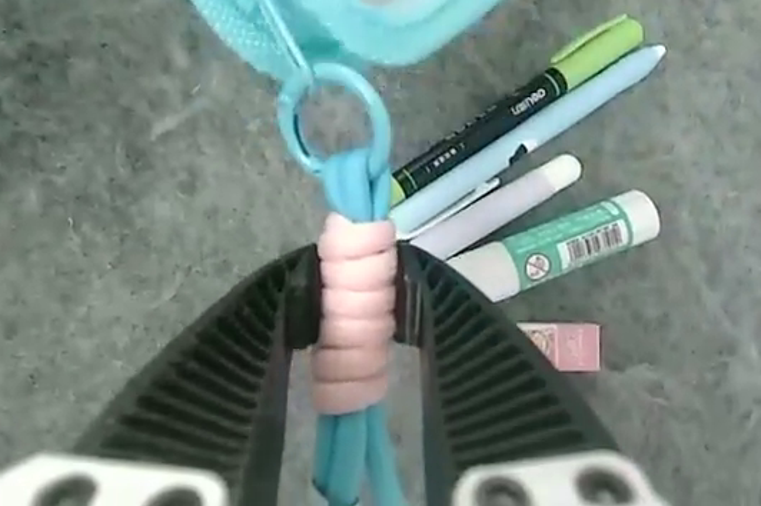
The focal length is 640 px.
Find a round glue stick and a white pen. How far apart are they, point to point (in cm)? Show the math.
Round glue stick: at (564, 245), depth ≈ 23.1 cm
White pen: at (504, 202), depth ≈ 23.6 cm
Offset across the image ≈ 2.6 cm
Depth offset = 23.6 - 23.1 = 0.5 cm
Distance = sqrt(offset across the image^2 + depth offset^2) = sqrt(2.6^2 + 0.5^2) = 2.6 cm
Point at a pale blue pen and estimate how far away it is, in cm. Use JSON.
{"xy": [577, 102], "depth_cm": 24.8}
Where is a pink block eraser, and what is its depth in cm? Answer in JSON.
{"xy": [564, 345], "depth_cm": 22.9}
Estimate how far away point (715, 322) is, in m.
0.259
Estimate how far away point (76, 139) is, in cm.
21.2
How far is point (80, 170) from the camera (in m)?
0.212
